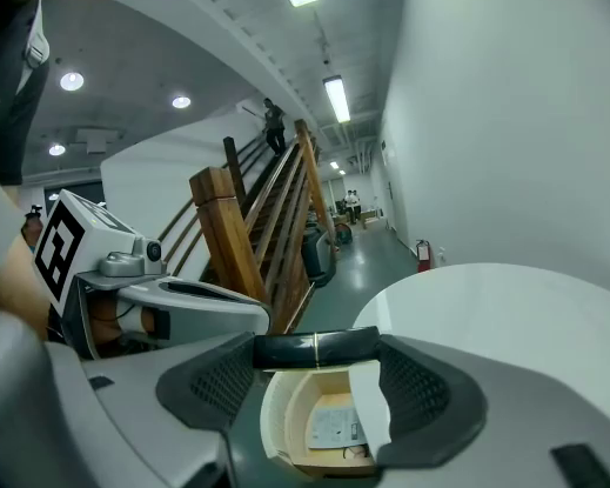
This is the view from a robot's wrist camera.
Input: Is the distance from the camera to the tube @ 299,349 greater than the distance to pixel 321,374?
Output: Nope.
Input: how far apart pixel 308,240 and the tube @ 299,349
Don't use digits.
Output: One hundred ninety-nine centimetres.
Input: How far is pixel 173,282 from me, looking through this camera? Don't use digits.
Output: Fourteen centimetres.
